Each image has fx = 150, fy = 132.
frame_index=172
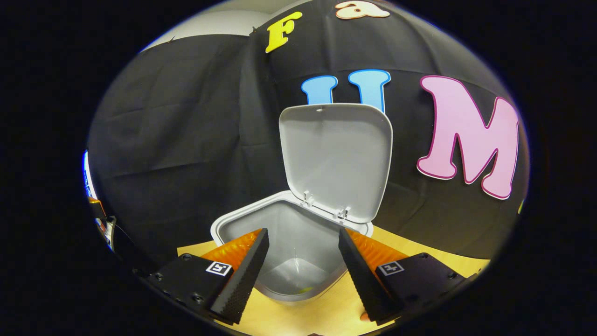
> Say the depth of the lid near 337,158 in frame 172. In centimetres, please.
19.4
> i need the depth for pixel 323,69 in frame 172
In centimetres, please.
38.0
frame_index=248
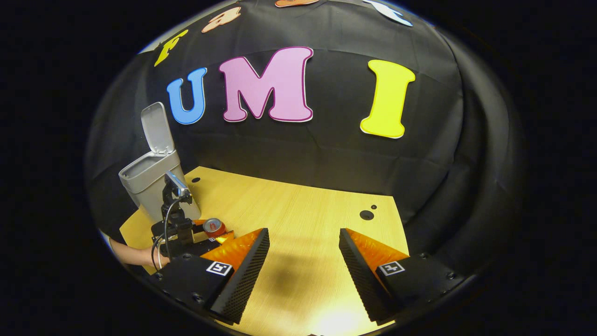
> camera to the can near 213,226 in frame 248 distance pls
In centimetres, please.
30.1
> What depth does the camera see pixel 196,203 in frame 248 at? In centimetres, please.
49.8
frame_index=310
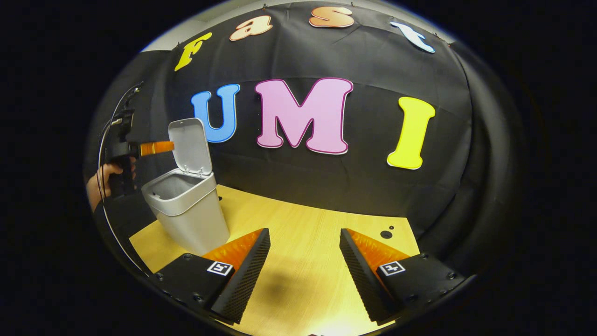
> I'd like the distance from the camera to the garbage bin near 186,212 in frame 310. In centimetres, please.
27.3
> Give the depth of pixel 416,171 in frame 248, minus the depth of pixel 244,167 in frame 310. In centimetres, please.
-23.1
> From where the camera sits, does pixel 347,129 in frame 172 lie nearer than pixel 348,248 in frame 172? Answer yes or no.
no
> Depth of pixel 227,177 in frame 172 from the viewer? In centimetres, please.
67.7
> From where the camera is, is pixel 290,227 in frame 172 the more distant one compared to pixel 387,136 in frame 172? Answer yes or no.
yes
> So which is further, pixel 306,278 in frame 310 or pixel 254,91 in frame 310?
pixel 254,91 in frame 310
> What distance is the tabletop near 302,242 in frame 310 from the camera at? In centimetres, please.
47.9
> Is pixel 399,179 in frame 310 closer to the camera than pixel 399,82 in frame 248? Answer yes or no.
no
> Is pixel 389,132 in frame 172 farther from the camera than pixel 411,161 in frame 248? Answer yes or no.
no
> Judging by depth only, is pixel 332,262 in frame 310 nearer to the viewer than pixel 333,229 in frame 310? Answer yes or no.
yes
